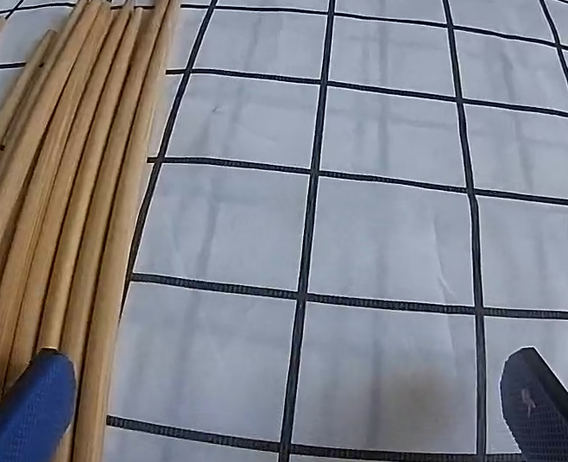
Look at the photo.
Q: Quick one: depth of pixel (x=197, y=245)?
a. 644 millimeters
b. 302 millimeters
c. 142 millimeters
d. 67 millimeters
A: c
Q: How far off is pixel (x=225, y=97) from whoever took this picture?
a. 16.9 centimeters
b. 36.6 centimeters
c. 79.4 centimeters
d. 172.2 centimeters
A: a
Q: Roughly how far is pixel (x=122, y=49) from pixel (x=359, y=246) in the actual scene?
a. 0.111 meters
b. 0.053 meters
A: a
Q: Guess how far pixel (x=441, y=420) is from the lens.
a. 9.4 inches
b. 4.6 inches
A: b
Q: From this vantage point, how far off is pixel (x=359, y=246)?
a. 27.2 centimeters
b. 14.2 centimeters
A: b
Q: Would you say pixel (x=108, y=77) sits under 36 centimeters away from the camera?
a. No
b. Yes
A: b
